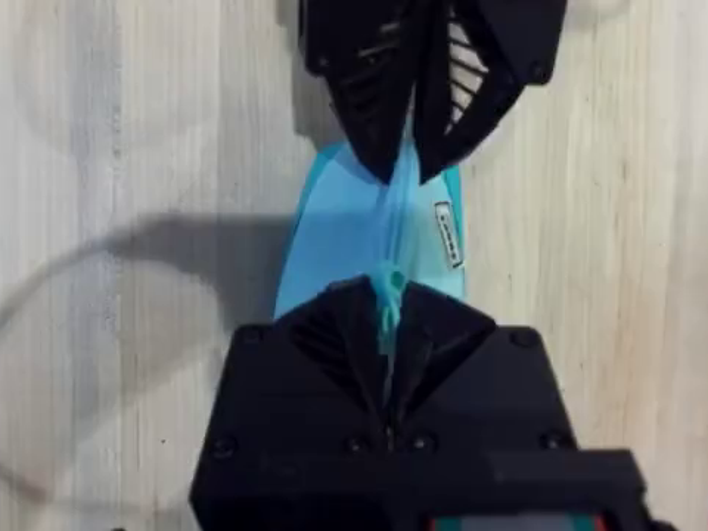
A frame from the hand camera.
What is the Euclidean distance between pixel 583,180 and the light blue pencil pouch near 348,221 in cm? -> 16.0 cm.
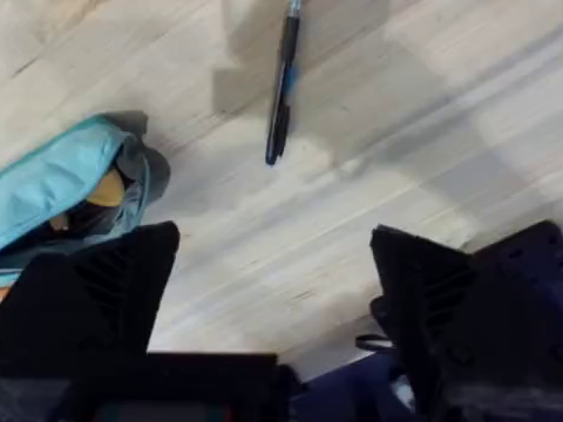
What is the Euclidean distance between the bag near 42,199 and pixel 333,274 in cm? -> 28.5 cm.
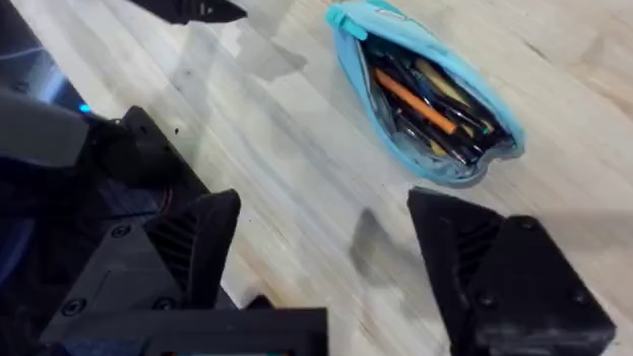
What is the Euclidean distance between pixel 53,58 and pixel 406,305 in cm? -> 67.9 cm.
